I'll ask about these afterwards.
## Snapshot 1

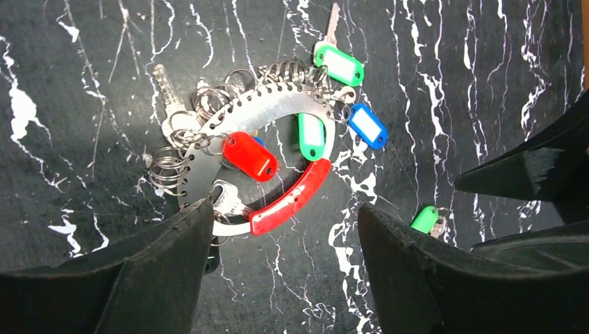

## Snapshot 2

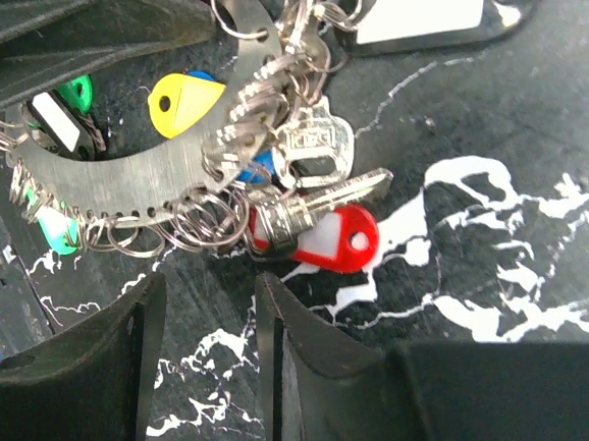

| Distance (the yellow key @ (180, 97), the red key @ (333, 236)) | 7.0 centimeters |
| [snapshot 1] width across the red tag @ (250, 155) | 2.3 centimeters |
